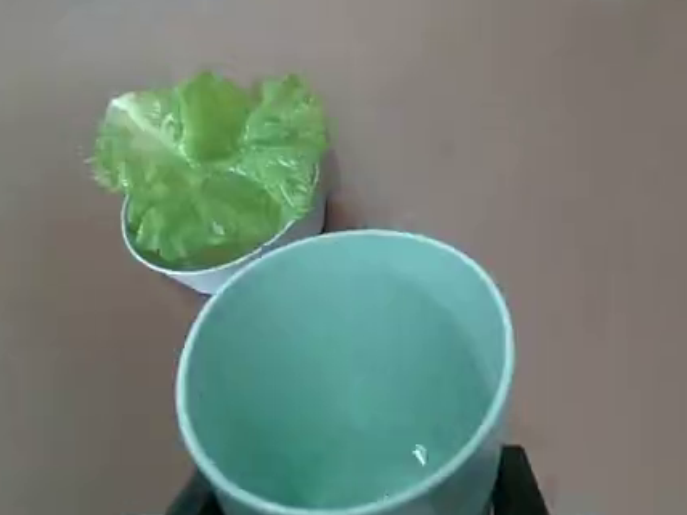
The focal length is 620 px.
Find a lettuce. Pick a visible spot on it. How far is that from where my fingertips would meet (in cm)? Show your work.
Where the fingertips would meet: at (370, 465), depth ≈ 15.6 cm
Lettuce: at (212, 158), depth ≈ 35.7 cm
Ahead = object depth - fingertip depth = 35.7 - 15.6 = 20.1 cm
Right of the fingertips ≈ -10.2 cm
Down from the fingertips ≈ -10.7 cm
Straight-line distance = sqrt(ahead^2 + right^2 + down^2) = sqrt(20.1^2 + (-10.2)^2 + (-10.7)^2) = 25.0 cm
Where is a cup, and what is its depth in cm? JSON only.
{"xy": [347, 366], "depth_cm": 17.0}
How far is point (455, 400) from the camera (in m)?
0.166
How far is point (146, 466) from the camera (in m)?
0.312
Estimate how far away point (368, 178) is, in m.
0.392
